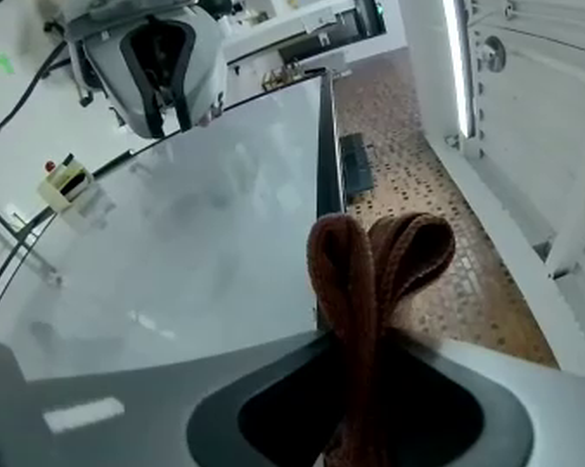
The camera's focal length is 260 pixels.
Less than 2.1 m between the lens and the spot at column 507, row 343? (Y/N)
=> Y
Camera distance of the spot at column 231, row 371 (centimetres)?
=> 8.2 cm
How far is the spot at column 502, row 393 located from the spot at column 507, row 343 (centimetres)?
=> 200.5 cm
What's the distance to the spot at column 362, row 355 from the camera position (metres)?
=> 0.093 m
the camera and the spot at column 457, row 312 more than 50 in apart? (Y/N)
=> Y
